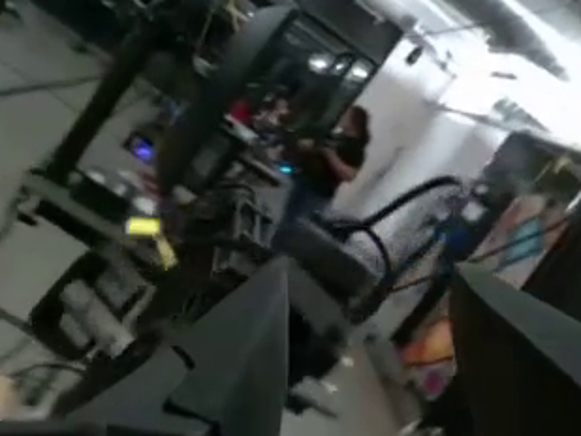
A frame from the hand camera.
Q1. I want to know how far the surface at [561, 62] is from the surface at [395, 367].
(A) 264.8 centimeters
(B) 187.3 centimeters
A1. (A)

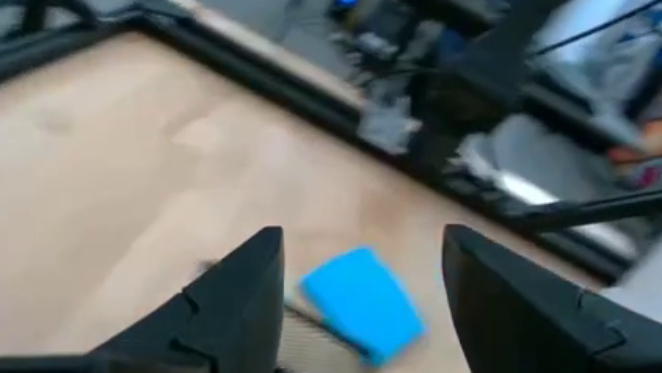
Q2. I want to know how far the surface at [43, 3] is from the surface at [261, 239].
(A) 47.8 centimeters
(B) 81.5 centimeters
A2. (A)

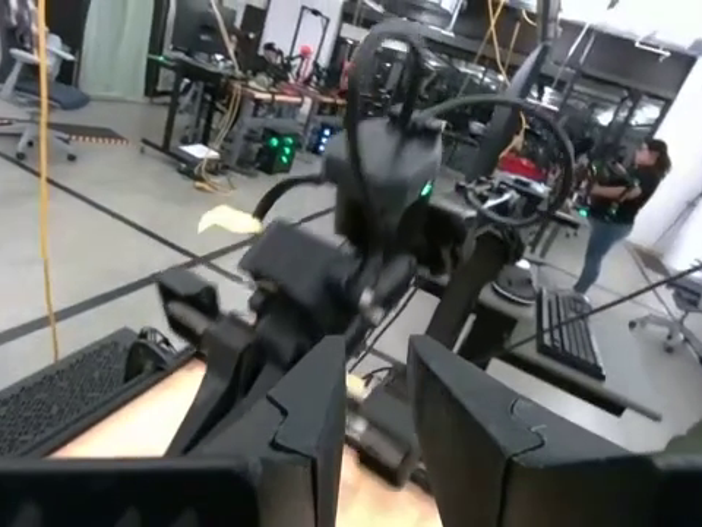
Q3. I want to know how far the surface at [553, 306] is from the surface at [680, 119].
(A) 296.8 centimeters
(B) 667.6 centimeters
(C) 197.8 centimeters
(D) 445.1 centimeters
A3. (D)

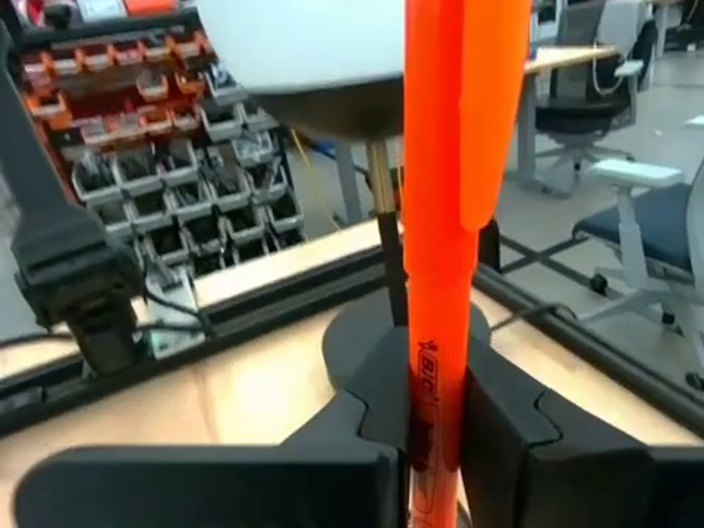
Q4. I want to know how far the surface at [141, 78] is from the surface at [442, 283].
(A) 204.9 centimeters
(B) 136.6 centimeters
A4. (A)

